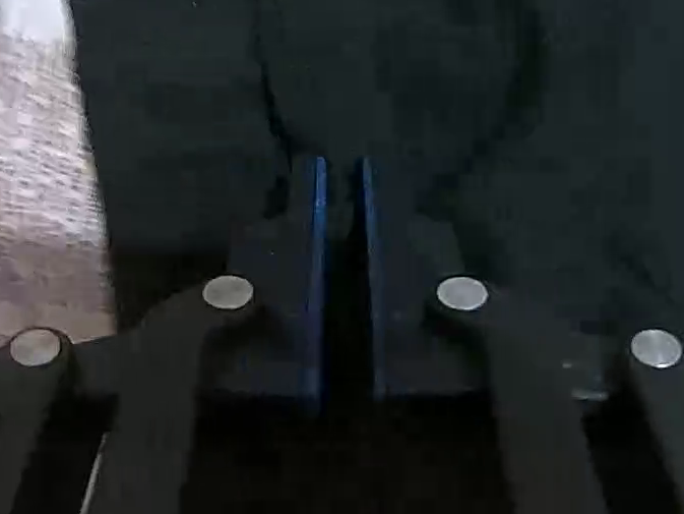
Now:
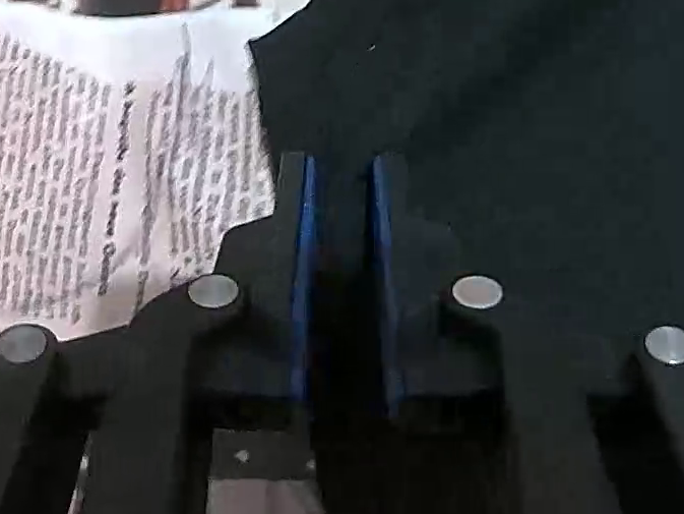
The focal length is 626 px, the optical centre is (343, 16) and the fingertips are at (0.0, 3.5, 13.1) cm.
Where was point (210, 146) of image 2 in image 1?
[17, 97]
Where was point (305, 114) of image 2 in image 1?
[135, 72]
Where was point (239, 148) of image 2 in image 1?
[44, 99]
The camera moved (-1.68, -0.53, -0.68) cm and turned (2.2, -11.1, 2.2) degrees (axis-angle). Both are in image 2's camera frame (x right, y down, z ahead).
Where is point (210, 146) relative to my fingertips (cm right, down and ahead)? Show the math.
Same point in image 1: (17, 97)
Lens distortion: too large to triangulate
Estimated depth ≈ 15.8 cm
Right of the camera ≈ -3.5 cm
Down from the camera ≈ 3.4 cm
From the fingertips = (right, down, depth) - fingertips = (-3.5, 3.4, 15.8) - (0.0, 3.5, 13.1) = (-3.5, -0.1, 2.7) cm
If I closed now, would that point be between the fingertips? no
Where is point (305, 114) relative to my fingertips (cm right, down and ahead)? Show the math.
Same point in image 1: (135, 72)
Lens distortion: too large to triangulate
Estimated depth ≈ 15.0 cm
Right of the camera = (x - centre x) · depth / focal length = (305 - 343) · 15.0 / 626 = -0.9 cm
Down from the camera = (y - centre y) · depth / focal length = (114 - 16) · 15.0 / 626 = 2.3 cm
From the fingertips = (right, down, depth) - fingertips = (-0.9, 2.3, 15.0) - (0.0, 3.5, 13.1) = (-0.9, -1.2, 1.9) cm
If I closed now, would that point be between the fingertips? no
